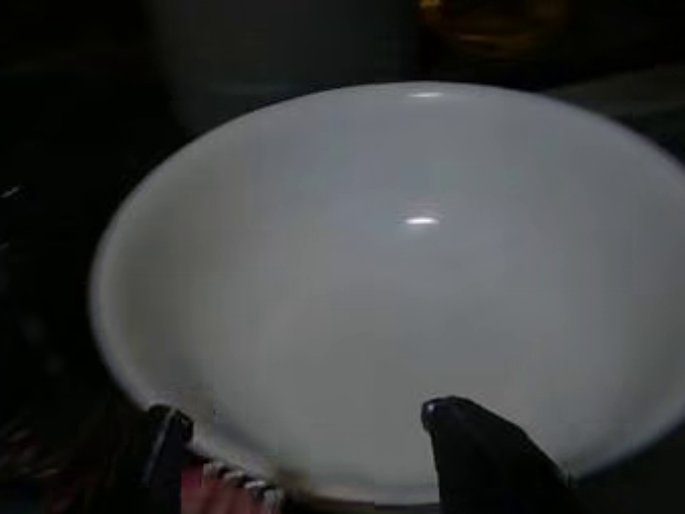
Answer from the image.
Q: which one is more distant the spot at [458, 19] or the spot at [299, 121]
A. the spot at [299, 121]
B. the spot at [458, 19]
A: B. the spot at [458, 19]
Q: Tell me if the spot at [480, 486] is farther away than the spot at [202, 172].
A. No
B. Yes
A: A. No
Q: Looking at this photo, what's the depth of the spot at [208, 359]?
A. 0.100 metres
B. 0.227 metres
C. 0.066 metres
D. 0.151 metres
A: B. 0.227 metres
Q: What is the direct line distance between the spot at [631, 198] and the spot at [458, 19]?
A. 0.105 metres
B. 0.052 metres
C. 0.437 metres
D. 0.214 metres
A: D. 0.214 metres
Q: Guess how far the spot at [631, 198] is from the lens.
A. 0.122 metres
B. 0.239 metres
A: B. 0.239 metres
